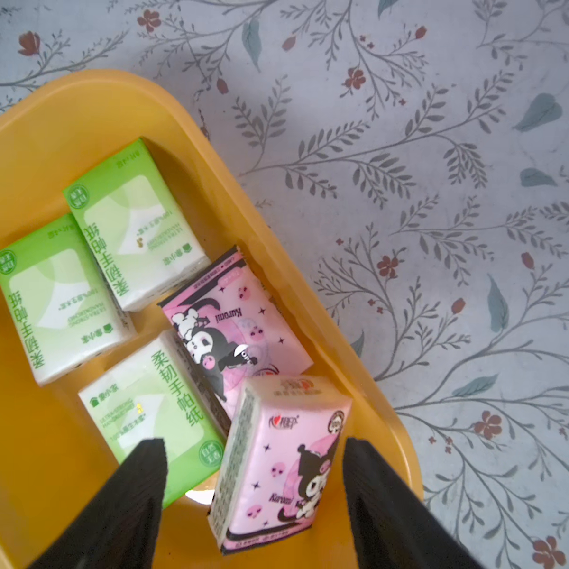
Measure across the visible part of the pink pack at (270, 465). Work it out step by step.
Physical size: about 5.0 cm
Edges: (226, 452), (327, 482)
Apparent size = sqrt((327 - 226)^2 + (482 - 452)^2) = 105 px
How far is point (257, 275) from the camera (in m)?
0.182
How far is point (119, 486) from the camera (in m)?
0.074
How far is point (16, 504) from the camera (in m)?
0.146
